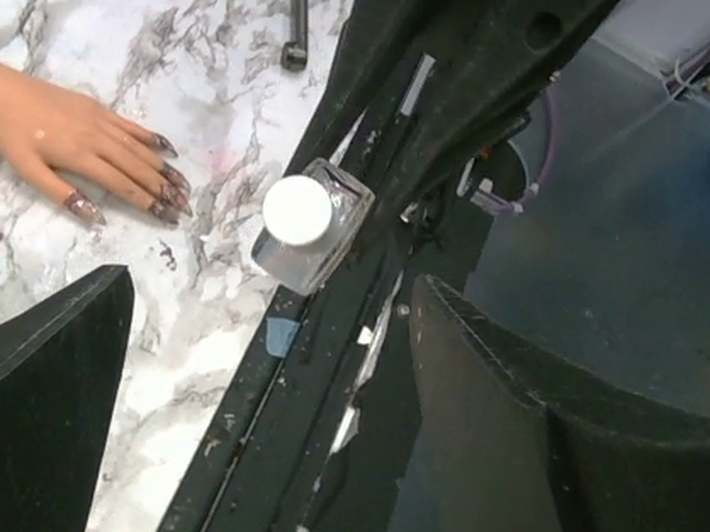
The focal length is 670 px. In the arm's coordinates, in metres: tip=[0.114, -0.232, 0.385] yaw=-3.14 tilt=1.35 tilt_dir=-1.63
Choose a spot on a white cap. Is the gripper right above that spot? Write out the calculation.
White cap: at (298, 211)
Where the gripper would land: (130, 461)
Offset right in the image ≈ 0.004 m
Offset up in the image ≈ 0.014 m
Image right, in the arm's axes = (cos(yaw), sin(yaw)) = (cos(-3.14), sin(-3.14)) = (-1.000, -0.002)
Image up, in the arm's axes = (-sin(yaw), cos(yaw)) = (0.002, -1.000)
Move = offset right × image right + offset up × image up = 0.004 × (-1.000, -0.002) + 0.014 × (0.002, -1.000) = (-0.004, -0.014) m
New position = tip + move = (0.114, -0.232) + (-0.004, -0.014) = (0.110, -0.246) m
Distance to move = √((-0.004)² + (-0.014)²) = 0.015 m
Lined up (within 0.02 m)? 0.015 < 0.02, so yes
